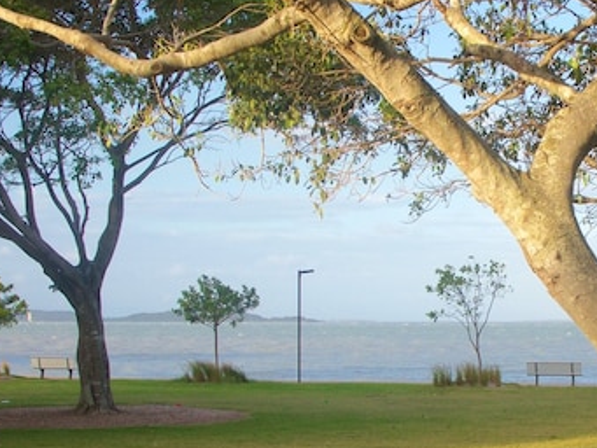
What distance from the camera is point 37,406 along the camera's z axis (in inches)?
1101

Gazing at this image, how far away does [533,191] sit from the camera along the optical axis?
5.40 metres

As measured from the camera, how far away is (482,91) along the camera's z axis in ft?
33.9

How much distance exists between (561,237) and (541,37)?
4207 millimetres

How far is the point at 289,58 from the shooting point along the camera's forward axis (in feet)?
36.8

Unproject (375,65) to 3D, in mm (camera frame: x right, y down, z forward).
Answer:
(387, -780, 5759)

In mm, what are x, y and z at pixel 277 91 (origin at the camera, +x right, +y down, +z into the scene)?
(-178, -1306, 11775)

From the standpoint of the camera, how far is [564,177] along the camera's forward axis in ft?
17.9

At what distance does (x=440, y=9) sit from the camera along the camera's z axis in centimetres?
829

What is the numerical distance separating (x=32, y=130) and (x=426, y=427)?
10.5 metres

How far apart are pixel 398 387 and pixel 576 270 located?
3172 centimetres

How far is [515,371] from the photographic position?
7158 centimetres

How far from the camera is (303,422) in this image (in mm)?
23439

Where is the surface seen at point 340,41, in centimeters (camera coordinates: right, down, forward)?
(22, -90, 582)

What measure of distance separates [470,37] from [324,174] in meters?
3.19

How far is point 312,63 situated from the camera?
10522mm

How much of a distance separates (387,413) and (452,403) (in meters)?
3.83

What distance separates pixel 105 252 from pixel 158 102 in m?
17.2
